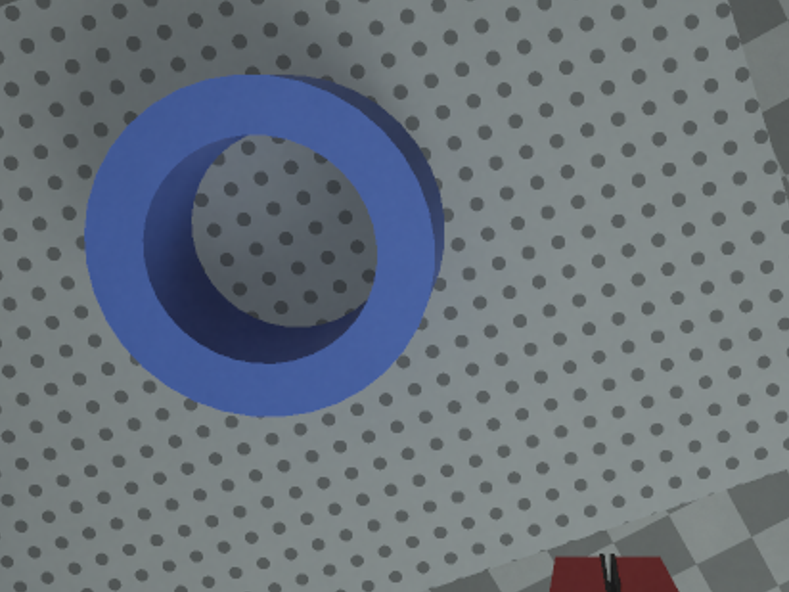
Right now, the point at (653, 527) is 26 cm from the gripper tips.
Right now, the roll of tape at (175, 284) is 24 cm from the gripper tips.
Right now, the point at (604, 41) is 25 cm from the gripper tips.
